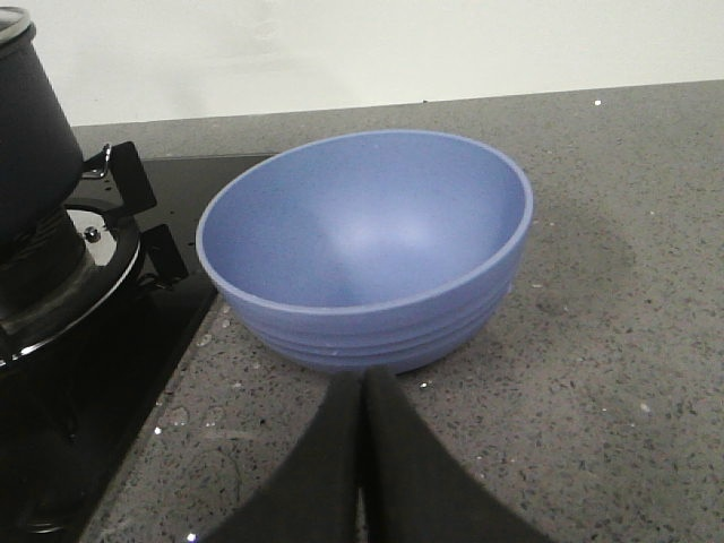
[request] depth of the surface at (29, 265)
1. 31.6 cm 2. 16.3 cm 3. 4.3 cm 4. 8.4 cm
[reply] 1
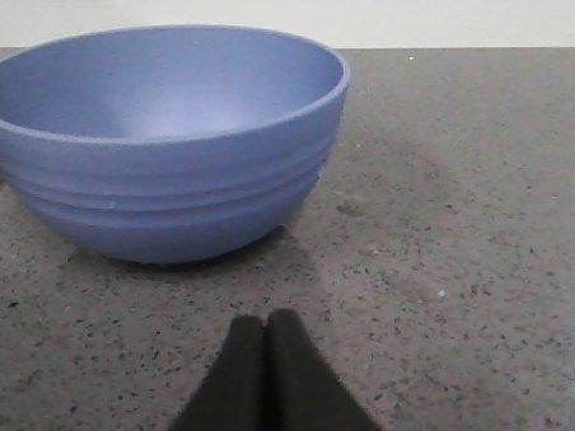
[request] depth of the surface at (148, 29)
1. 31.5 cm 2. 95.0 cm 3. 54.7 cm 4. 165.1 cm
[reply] 1
